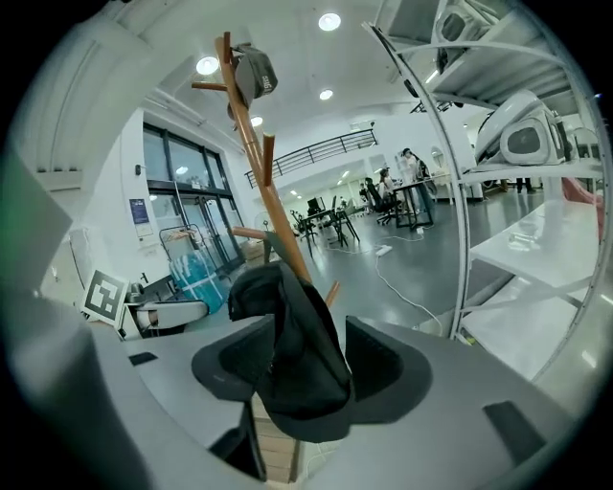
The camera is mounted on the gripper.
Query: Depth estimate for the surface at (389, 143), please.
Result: It's 409.8 cm away.
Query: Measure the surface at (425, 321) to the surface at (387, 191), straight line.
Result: It comes to 288.4 cm.
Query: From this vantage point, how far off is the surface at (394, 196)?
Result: Roughly 229.8 cm from the viewpoint.
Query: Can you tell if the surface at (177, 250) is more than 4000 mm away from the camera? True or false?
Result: False.
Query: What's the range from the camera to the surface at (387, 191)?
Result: Looks like 281.9 cm.
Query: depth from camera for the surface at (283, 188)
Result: It's 574.3 cm away.
